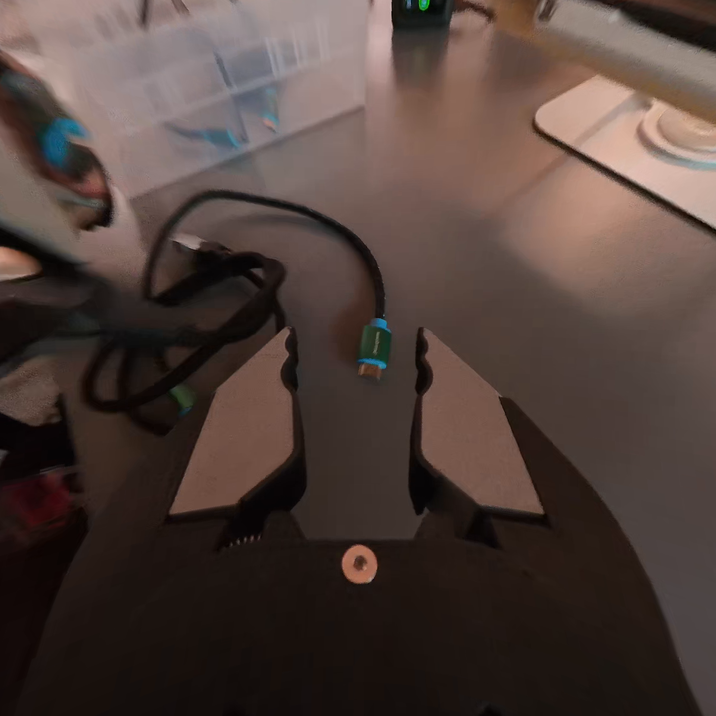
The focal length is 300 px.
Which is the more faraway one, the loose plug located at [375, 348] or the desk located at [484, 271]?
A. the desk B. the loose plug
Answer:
A
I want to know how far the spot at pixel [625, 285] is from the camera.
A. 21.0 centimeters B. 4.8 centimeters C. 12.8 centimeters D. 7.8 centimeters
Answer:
A
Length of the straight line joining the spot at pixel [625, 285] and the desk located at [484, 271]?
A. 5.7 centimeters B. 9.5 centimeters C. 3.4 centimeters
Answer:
B
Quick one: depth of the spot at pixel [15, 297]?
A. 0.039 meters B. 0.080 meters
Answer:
B
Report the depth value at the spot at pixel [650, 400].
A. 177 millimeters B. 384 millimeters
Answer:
A
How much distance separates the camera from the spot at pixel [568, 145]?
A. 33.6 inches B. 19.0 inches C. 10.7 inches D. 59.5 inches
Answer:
C
